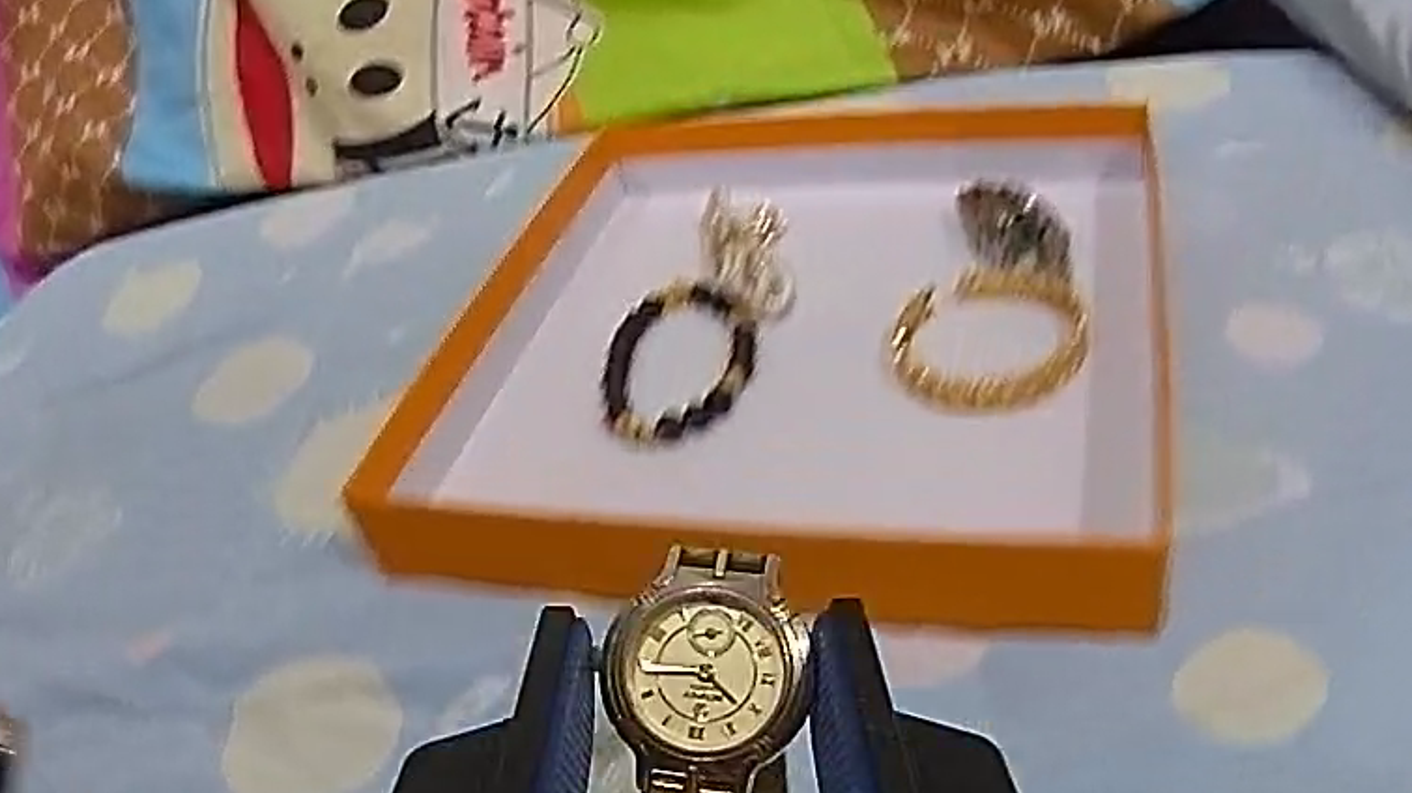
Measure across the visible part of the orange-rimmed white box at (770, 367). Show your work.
Real size ≈ 21.9 cm
Endpoints: (423, 367), (1169, 367)
Size in the image = 1169 - 423 = 746 px
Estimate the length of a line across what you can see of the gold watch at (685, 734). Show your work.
Real size ≈ 1.7 cm
Endpoints: (618, 728), (786, 744)
Size in the image = sqrt((786 - 618)^2 + (744 - 728)^2) = 169 px
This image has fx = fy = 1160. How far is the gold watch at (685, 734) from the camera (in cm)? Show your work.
Depth = focal length * real size / size in the image = 1160 * 1.7 / 169 = 11.7 cm
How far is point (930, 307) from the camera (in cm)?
35.5
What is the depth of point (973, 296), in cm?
35.6
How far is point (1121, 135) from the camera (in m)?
0.38
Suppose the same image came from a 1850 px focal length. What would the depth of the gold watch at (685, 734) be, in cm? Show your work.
Depth = focal length * real size / size in the image = 1850 * 1.7 / 169 = 18.6 cm
